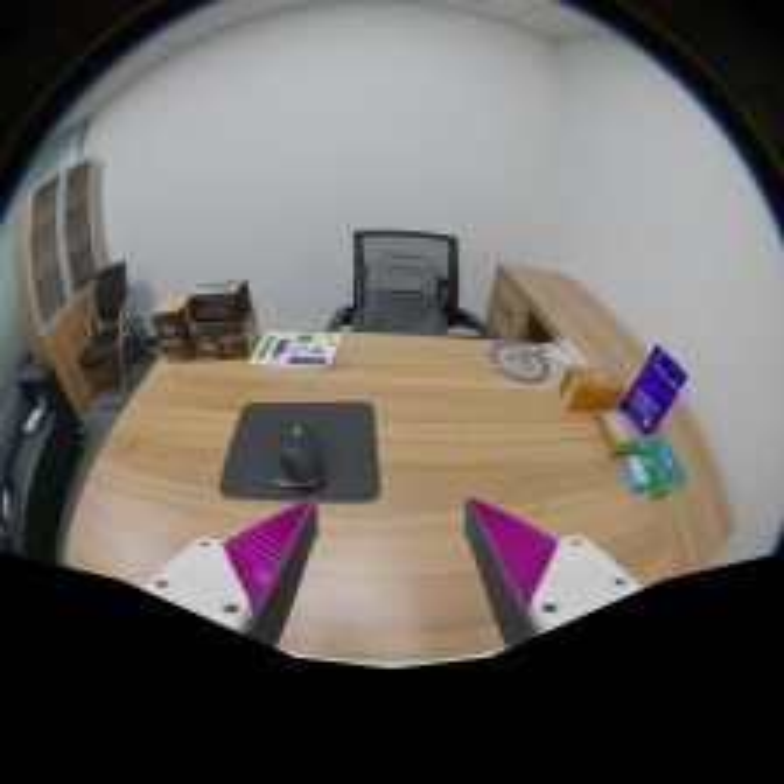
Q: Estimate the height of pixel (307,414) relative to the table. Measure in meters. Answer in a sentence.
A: It's 0.000 m up.
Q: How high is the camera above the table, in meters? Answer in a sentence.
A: It's 0.409 m up.
